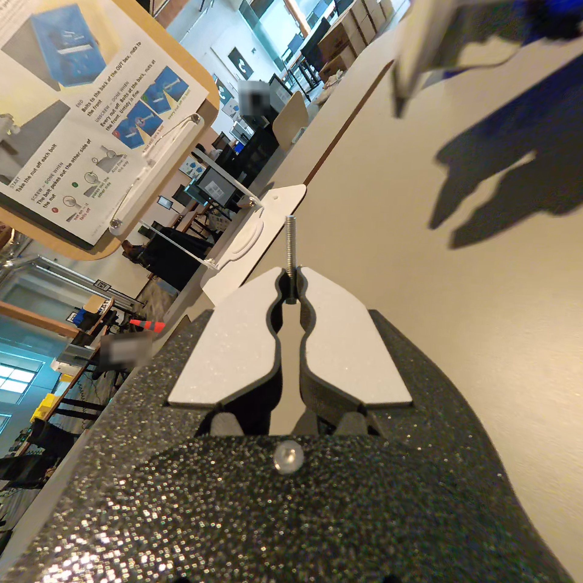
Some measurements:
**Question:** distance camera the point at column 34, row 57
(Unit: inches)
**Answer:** 11.8 inches.

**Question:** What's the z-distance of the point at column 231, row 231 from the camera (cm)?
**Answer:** 216.7 centimetres.

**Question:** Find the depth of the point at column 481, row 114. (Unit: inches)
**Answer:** 8.0 inches.

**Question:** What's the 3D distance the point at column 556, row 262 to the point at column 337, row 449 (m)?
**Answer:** 0.144 metres.

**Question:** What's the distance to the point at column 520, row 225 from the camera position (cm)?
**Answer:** 13.8 centimetres.

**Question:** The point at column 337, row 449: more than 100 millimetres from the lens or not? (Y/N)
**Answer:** N.

